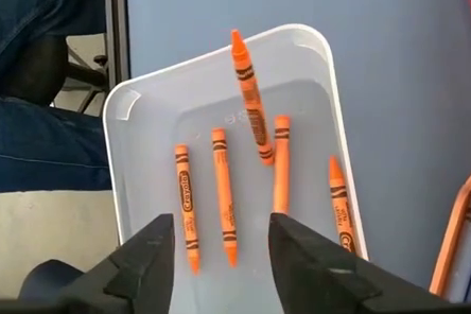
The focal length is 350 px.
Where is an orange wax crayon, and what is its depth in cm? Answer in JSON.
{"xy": [226, 204], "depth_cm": 22.9}
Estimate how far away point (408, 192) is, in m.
0.190
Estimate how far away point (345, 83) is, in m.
0.204
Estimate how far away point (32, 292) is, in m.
0.814
